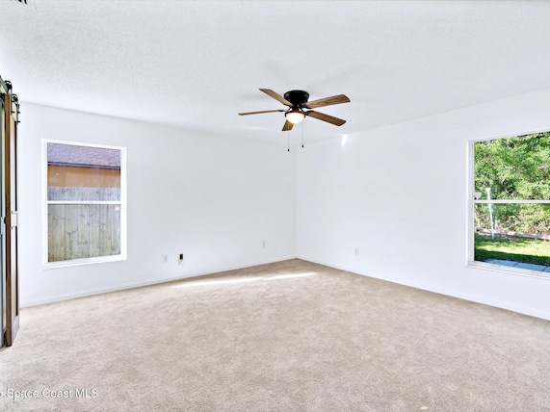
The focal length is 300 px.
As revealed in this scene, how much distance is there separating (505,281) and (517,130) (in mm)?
1724

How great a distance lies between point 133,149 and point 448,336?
4455mm

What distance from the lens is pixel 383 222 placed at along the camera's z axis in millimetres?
4669

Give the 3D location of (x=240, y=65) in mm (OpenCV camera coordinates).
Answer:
(-300, -1210, 2554)

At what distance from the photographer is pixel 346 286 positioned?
13.9 feet

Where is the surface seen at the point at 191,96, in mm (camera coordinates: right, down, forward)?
(-937, -1221, 3305)

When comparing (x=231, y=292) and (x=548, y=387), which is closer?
(x=548, y=387)

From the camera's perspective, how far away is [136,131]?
170 inches

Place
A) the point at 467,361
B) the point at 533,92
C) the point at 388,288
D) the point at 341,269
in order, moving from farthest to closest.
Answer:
1. the point at 341,269
2. the point at 388,288
3. the point at 533,92
4. the point at 467,361

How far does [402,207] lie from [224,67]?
321cm

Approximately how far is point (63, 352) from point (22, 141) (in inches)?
102

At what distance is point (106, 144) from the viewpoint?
4094mm

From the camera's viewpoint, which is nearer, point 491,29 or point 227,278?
point 491,29

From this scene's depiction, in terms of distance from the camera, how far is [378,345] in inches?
99.7

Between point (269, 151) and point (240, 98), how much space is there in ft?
8.20

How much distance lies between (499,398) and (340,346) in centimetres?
108

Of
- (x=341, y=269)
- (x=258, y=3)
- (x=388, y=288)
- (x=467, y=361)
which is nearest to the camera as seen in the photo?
(x=258, y=3)

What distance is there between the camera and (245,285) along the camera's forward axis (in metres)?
4.32

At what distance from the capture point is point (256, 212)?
5.68 meters

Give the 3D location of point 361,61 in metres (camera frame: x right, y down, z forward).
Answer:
(0.72, -1.21, 2.46)

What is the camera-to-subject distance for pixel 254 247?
5661mm

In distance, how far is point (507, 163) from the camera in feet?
11.5
